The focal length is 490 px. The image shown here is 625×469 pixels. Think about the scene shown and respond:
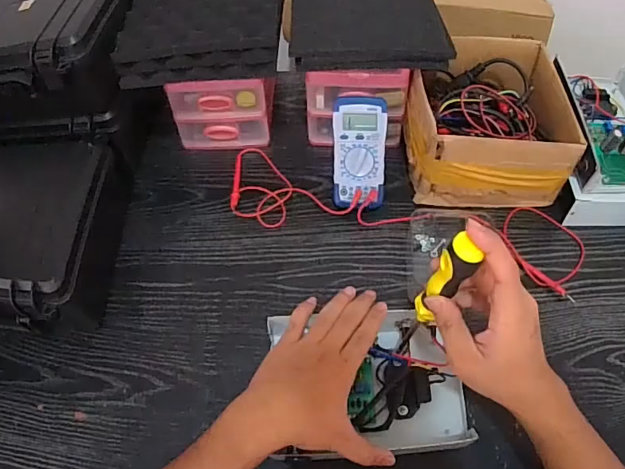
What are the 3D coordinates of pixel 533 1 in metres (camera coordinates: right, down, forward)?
(0.465, -0.495, 0.875)

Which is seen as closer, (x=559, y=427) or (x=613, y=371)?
(x=559, y=427)

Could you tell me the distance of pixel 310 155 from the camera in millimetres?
703

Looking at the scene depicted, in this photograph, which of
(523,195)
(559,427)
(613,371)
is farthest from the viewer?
(523,195)

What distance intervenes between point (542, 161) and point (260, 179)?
36.7cm

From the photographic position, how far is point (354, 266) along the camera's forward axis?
594mm

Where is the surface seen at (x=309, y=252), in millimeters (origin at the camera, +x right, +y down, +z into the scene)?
(-3, 22, 606)

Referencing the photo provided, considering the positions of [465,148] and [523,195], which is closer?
[465,148]

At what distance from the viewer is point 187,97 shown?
24.75 inches

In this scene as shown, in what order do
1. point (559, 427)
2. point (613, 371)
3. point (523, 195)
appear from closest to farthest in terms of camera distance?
point (559, 427)
point (613, 371)
point (523, 195)

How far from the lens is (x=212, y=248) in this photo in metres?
0.610

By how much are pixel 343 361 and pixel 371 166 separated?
0.260 meters

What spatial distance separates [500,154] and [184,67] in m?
0.383

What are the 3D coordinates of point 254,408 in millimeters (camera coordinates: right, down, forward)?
(-50, 147, 394)

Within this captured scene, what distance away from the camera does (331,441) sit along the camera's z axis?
1.318 ft

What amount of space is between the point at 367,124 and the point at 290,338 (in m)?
0.285

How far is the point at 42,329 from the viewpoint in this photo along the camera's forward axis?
538 millimetres

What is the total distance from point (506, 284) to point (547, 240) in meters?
0.325

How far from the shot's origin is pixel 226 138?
2.234ft

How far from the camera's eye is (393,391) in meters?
0.477

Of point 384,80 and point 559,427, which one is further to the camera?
point 384,80

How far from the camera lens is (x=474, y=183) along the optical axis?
0.584 metres

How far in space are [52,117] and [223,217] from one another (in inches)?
10.90
